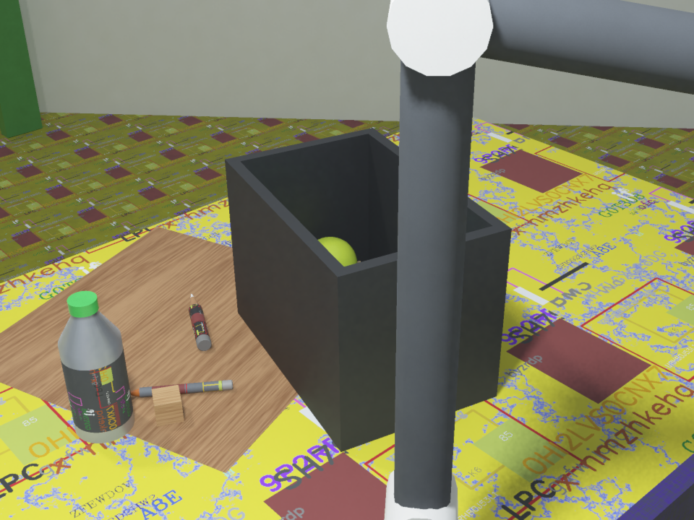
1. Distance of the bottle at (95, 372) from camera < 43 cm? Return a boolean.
false
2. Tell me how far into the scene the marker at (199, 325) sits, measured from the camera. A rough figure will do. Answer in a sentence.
It's 118 cm away.
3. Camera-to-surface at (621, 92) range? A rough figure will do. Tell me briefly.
About 394 cm.
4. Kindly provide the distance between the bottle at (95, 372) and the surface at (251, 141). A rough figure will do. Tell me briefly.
Somewhere around 302 cm.
